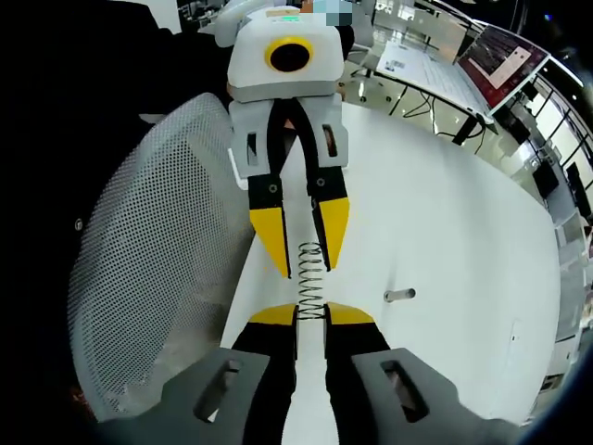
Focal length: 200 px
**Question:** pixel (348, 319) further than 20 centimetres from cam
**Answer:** Nope

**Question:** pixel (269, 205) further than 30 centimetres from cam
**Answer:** Nope

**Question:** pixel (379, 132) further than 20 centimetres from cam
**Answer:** Yep

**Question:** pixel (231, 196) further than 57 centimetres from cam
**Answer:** Nope

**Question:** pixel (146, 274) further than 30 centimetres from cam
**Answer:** Nope

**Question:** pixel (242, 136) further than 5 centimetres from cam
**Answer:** Yep

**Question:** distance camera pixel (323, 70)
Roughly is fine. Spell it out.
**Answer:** Ten centimetres

